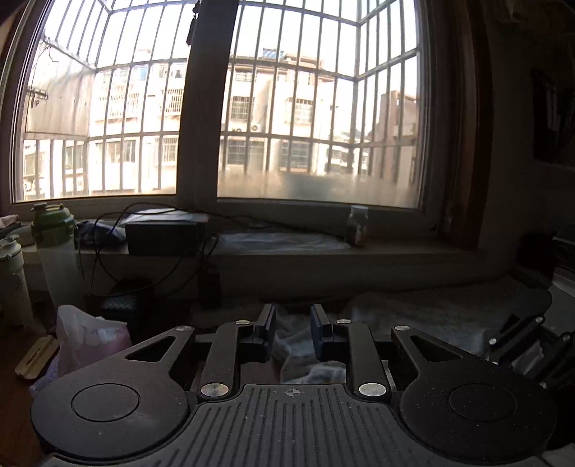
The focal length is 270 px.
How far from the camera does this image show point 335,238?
1.952 feet

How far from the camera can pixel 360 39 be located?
564mm

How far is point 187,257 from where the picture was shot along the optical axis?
16.90 inches

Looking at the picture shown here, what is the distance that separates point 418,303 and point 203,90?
2.226 ft

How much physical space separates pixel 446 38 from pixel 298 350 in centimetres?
96.0

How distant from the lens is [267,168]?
1.974ft

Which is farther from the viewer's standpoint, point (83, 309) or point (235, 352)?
point (83, 309)

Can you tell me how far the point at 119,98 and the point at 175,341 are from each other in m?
0.679

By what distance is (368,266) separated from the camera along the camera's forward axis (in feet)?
1.809

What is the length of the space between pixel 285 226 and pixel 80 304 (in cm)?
46.3

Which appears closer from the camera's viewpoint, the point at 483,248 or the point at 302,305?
the point at 302,305

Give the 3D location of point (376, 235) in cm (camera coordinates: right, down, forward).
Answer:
(21.3, -2.6, 69.1)

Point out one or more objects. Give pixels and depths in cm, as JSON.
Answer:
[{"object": "small jar", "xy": [358, 225], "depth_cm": 58.1}, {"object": "pink tissue pack", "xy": [90, 341], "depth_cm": 23.7}, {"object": "black box", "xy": [162, 239], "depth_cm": 41.2}]

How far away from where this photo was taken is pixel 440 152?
67.7cm

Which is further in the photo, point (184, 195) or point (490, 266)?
point (490, 266)

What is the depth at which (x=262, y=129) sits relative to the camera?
572 mm

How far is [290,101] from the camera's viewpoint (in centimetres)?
57.0

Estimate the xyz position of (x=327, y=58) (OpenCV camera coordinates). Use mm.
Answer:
(81, -472, 560)
